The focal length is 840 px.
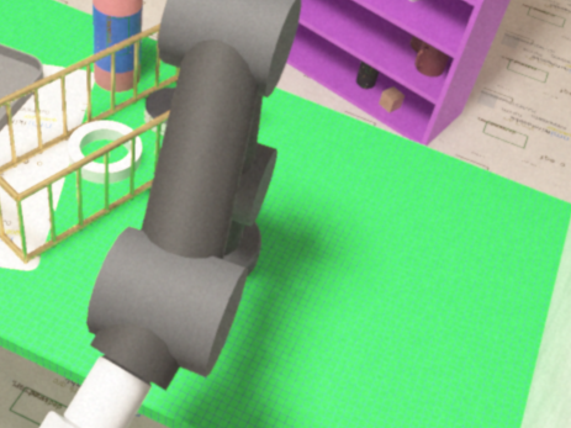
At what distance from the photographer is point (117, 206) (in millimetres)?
1185

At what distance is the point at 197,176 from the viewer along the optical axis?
745 millimetres

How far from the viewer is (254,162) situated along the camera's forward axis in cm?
100.5

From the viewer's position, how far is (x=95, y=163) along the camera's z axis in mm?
1211

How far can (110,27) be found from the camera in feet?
4.118

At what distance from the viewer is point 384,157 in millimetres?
1352

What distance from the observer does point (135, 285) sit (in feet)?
2.311

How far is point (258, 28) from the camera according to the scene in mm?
776

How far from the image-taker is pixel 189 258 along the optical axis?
28.57 inches
